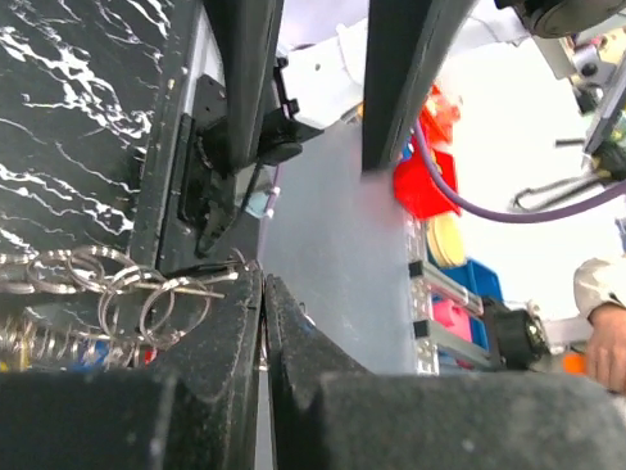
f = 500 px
farther object (the point at <399, 166> | the point at <359, 17>)	point at <399, 166>
the point at <245, 193> vs the point at <334, 455> nearer camera	point at <334, 455>
the point at <422, 64> depth value (inches)	5.0
the point at <196, 420> depth value (inches)	1.6
depth at the point at <586, 207> (inches)	13.8
